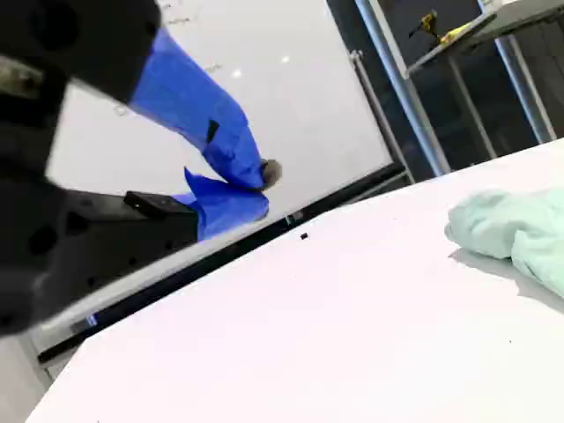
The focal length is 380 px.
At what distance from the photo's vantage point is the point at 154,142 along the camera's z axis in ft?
2.919

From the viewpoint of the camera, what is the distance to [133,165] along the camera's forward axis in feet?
2.867

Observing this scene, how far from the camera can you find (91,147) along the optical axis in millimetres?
851

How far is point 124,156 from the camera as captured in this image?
2.852ft

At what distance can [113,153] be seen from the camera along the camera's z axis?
2.831 feet

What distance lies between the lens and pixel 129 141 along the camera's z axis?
0.874 metres
